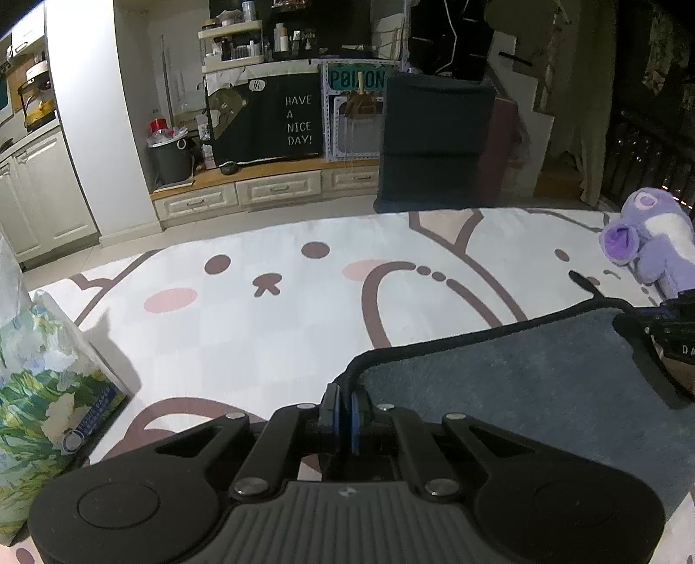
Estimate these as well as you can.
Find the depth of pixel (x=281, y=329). 0.22 metres
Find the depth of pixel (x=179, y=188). 1.54 metres
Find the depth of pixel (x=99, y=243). 1.62 metres
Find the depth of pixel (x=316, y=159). 1.69 metres
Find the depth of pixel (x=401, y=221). 0.32 metres
